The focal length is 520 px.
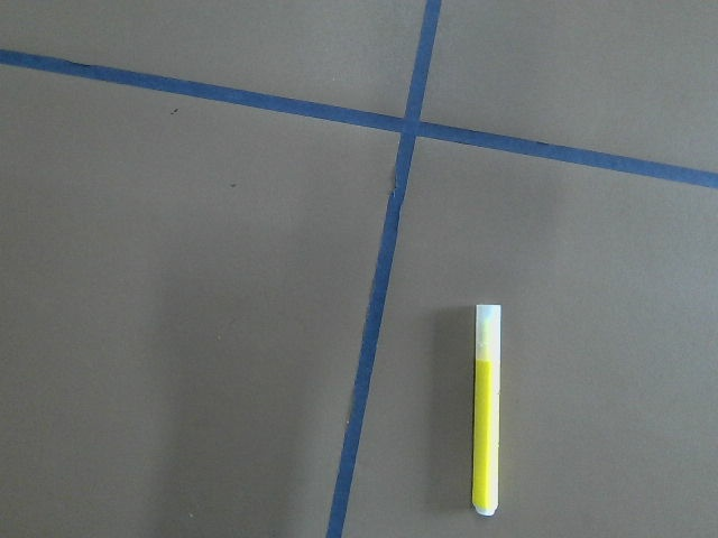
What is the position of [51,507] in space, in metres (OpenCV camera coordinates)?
(-0.206, 0.160, 0.344)

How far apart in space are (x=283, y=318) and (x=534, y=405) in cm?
17.6

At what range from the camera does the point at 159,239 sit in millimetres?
352

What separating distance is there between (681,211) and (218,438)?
34.6 centimetres

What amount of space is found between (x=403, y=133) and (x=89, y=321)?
0.247 metres

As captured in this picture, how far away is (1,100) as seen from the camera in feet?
1.176

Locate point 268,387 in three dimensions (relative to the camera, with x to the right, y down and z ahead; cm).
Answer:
(-6.1, 8.0, 34.6)

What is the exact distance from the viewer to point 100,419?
0.346 meters

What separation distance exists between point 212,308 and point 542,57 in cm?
28.2

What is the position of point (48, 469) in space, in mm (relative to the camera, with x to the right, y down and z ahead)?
(-208, 135, 345)

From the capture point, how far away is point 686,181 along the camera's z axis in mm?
350

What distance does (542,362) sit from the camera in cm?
34.5

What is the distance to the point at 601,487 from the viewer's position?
340mm

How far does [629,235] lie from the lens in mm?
348

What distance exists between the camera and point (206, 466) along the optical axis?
34.4cm

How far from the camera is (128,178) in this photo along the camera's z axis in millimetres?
354

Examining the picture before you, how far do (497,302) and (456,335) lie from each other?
0.118 ft

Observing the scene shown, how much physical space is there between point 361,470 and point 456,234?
0.553 feet
